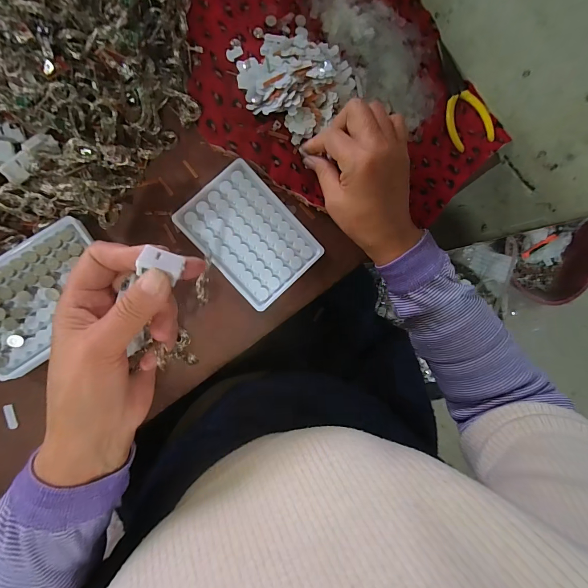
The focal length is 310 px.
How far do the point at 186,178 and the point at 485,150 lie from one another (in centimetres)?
33.4

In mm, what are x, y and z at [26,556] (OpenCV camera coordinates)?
(-173, 170, 204)

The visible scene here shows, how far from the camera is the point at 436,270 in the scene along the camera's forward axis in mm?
296

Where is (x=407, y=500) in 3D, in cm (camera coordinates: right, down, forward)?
(7.3, 13.2, 20.1)

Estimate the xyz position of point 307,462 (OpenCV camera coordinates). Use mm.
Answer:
(10, 127, 238)

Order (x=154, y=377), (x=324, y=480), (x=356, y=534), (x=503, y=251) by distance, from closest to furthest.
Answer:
1. (x=356, y=534)
2. (x=324, y=480)
3. (x=154, y=377)
4. (x=503, y=251)

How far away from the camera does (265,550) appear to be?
199mm

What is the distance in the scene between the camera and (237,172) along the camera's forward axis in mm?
324

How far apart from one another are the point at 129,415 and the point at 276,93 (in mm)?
317

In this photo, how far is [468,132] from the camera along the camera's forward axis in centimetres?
35.8

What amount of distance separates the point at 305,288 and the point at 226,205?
0.12 m

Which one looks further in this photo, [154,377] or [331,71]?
[331,71]

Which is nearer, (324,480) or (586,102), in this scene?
(324,480)

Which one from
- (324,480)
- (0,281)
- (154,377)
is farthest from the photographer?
(0,281)

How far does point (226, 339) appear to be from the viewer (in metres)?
0.33

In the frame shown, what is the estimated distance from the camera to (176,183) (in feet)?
1.05

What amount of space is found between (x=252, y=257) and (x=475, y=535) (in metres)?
0.27

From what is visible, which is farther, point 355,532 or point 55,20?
point 55,20

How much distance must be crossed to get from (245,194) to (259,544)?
0.29m

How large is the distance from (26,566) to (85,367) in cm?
14.2

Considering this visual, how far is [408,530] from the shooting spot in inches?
7.36

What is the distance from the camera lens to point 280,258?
1.084 ft

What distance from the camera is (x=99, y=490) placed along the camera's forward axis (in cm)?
22.0
